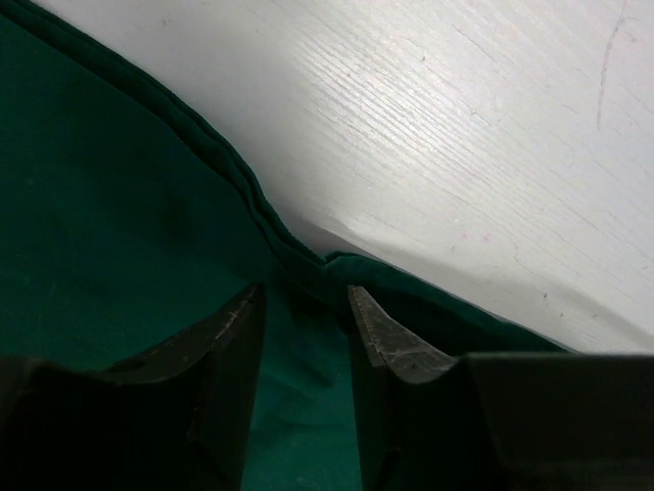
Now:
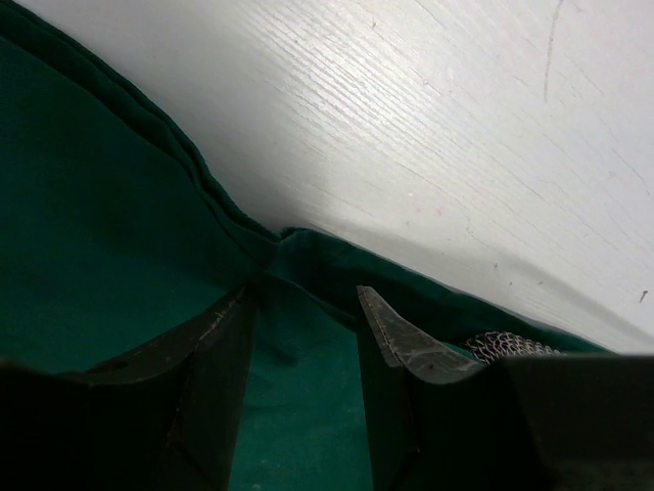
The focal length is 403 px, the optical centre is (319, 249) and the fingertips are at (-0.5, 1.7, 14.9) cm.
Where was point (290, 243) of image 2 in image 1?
[334, 267]
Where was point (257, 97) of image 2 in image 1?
[311, 126]
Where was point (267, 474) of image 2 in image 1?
[302, 489]
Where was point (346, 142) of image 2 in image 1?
[394, 169]
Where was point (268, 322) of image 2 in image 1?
[305, 343]
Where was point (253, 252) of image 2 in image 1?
[299, 274]
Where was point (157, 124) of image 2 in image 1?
[219, 150]
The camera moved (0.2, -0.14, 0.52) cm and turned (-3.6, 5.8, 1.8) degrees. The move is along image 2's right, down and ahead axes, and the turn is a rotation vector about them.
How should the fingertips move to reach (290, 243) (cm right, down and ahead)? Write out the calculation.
Same point in image 1: (334, 267)
Lens distortion: small
With the camera's turn undone = (334, 267) rotated by (3.6, -5.8, -1.8) degrees = (293, 242)
Disparity in x = 293 - 290 = 3 px, too small to triangulate
Estimated depth ≈ 16.8 cm
Right of the camera = (x - centre x) × depth / focal length = (290 - 319) × 16.8 / 403 = -1.2 cm
Down from the camera = (y - centre y) × depth / focal length = (243 - 249) × 16.8 / 403 = -0.3 cm
From the fingertips = (right, down, depth) - fingertips = (-1.2, -0.3, 16.8) - (-0.5, 1.7, 14.9) = (-0.7, -2.0, 1.9) cm
Between the fingers? no
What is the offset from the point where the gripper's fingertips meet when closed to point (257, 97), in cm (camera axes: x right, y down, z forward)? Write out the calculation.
Same point in image 1: (311, 126)
Lens distortion: small
With the camera's turn undone = (311, 126) rotated by (3.6, -5.8, -1.8) degrees = (265, 98)
Disparity in x = 265 - 257 = 8 px, too small to triangulate
Estimated depth ≈ 14.0 cm
Right of the camera = (x - centre x) × depth / focal length = (257 - 319) × 14.0 / 403 = -2.2 cm
Down from the camera = (y - centre y) × depth / focal length = (97 - 249) × 14.0 / 403 = -5.3 cm
From the fingertips = (right, down, depth) - fingertips = (-2.2, -5.3, 14.0) - (-0.5, 1.7, 14.9) = (-1.7, -7.0, -0.9) cm
Between the fingers? no
